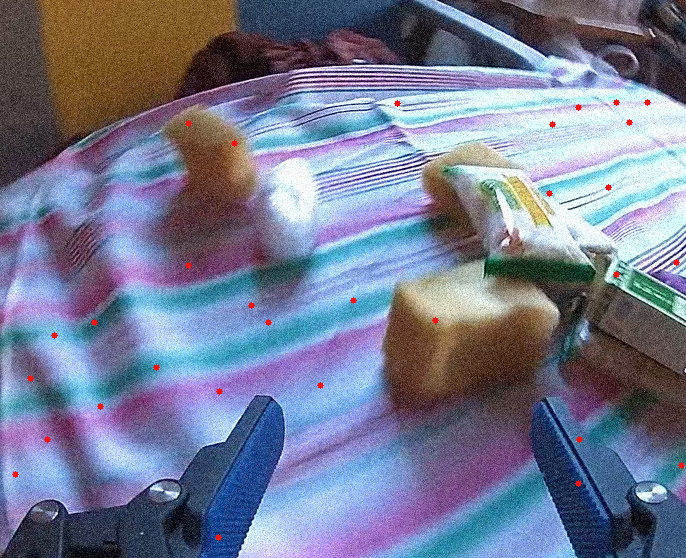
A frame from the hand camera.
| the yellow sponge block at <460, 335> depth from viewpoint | 7.2 in |
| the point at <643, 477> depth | 6.8 in |
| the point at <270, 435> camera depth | 4.3 in |
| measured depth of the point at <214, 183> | 11.4 in |
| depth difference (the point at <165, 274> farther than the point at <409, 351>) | 2.5 in |
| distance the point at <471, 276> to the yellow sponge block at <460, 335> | 1.4 in |
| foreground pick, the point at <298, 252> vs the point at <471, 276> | the point at <471, 276> |
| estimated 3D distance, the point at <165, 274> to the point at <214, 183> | 2.8 in |
